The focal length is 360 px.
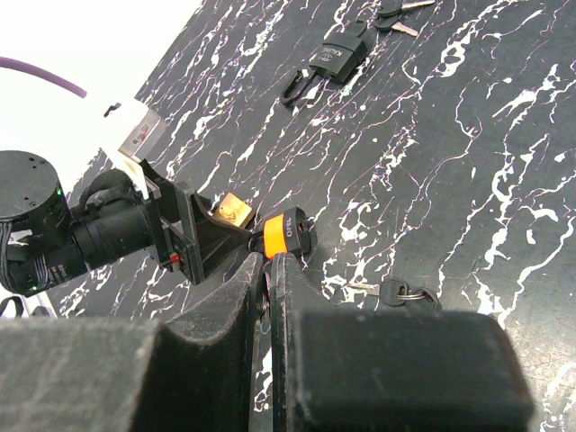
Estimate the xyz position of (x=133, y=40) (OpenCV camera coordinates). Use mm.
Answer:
(-299, -346, 677)

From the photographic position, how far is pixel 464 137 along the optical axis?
12.34 inches

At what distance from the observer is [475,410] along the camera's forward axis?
2.9 cm

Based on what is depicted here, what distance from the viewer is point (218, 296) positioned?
9.3 cm

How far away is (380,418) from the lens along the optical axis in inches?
1.14

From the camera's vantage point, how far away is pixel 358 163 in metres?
0.360

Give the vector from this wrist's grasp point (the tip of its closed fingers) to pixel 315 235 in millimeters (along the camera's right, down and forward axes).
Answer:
(35, -1, 204)

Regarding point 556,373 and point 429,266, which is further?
point 429,266

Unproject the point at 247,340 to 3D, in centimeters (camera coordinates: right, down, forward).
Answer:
(-1.0, 3.0, 8.7)

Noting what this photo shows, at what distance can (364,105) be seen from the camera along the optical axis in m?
0.387

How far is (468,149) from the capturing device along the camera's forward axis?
0.308 m

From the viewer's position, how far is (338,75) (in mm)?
402

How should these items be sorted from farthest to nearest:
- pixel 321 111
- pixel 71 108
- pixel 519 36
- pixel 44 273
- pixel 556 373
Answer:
pixel 71 108 → pixel 321 111 → pixel 519 36 → pixel 44 273 → pixel 556 373

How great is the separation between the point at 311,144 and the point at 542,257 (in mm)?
246

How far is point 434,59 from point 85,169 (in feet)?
2.099

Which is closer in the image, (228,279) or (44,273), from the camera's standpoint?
(44,273)

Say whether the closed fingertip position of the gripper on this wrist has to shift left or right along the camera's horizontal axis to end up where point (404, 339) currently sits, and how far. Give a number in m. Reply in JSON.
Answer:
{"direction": "right", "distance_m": 0.019}

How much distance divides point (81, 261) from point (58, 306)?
0.333 metres

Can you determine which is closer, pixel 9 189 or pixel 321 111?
pixel 9 189

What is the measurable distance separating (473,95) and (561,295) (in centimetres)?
18.9

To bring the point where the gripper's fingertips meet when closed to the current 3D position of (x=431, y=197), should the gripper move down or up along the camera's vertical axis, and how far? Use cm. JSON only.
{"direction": "up", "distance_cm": 3.6}

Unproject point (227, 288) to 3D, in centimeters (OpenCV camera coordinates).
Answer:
(-1.7, 1.9, 10.0)

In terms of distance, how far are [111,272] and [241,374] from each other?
0.498 m

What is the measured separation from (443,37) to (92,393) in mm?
437

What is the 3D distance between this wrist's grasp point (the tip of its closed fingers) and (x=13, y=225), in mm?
185

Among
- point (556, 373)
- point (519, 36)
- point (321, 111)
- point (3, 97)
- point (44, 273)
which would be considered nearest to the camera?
point (556, 373)

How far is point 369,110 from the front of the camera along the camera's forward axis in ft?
1.250
